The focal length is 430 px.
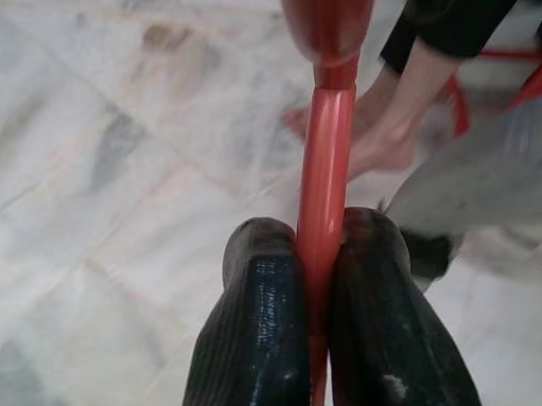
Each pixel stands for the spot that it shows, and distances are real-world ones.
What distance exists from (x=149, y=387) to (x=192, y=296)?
169 millimetres

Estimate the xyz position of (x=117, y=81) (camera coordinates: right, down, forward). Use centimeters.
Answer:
(-35.7, -28.2, 99.9)

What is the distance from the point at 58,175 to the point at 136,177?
6.20 inches

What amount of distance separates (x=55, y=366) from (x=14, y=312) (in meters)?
0.13

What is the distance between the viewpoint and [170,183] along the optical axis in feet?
2.92

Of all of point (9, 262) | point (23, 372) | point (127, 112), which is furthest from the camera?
point (127, 112)

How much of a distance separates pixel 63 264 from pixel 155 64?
0.52 m

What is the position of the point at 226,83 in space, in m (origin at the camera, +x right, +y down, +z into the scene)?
(-0.106, -0.284, 1.021)

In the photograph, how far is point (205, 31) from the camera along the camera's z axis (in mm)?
1093

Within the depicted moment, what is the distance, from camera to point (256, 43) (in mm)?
1086

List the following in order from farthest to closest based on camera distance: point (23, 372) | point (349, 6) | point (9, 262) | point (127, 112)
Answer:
1. point (127, 112)
2. point (9, 262)
3. point (23, 372)
4. point (349, 6)

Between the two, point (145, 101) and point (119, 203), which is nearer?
point (119, 203)

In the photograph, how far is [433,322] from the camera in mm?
64

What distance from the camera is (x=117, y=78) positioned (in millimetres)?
1002

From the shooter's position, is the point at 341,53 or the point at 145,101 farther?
the point at 145,101

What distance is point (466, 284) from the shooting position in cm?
85.3

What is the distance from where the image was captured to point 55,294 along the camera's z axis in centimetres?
77.9

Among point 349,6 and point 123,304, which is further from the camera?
point 123,304

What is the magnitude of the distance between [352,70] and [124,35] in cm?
111.6

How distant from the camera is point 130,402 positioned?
0.70 meters

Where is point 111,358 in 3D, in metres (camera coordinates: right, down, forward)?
(-0.275, 0.270, 0.731)

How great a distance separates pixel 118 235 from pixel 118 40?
518 millimetres

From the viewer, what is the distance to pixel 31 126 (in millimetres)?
930
